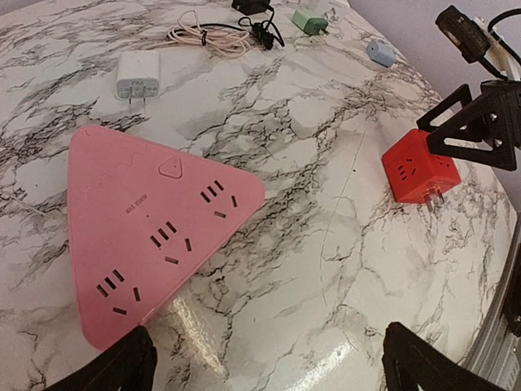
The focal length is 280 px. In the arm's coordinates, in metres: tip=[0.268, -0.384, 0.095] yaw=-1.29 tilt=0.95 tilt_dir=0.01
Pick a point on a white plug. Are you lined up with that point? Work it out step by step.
White plug: pixel (138, 67)
Going straight down, the gripper lands at: (223, 338)
Error right in the image ≈ -0.098 m
Error up in the image ≈ 0.206 m
Image right, in the arm's axes = (cos(yaw), sin(yaw)) = (cos(-1.29), sin(-1.29)) = (0.277, -0.961)
Image up, in the arm's axes = (-sin(yaw), cos(yaw)) = (0.961, 0.277)
Move = error right · image right + error up · image up = -0.098 · (0.277, -0.961) + 0.206 · (0.961, 0.277) = (0.171, 0.151) m
Goal = tip + move = (0.268, -0.384) + (0.171, 0.151) = (0.439, -0.233) m
Length of the move = √(0.171² + 0.151²) = 0.228 m
Lined up (within 0.02 m)? 0.228 ≥ 0.02, so no
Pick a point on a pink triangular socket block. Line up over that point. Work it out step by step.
Pink triangular socket block: pixel (155, 208)
Going straight down, the gripper lands at: (223, 338)
Error right in the image ≈ -0.051 m
Error up in the image ≈ 0.071 m
Image right, in the arm's axes = (cos(yaw), sin(yaw)) = (cos(-1.29), sin(-1.29)) = (0.277, -0.961)
Image up, in the arm's axes = (-sin(yaw), cos(yaw)) = (0.961, 0.277)
Move = error right · image right + error up · image up = -0.051 · (0.277, -0.961) + 0.071 · (0.961, 0.277) = (0.054, 0.069) m
Goal = tip + move = (0.268, -0.384) + (0.054, 0.069) = (0.322, -0.315) m
Length of the move = √(0.054² + 0.069²) = 0.088 m
Lined up already (within 0.02 m)? 0.088 ≥ 0.02, so no
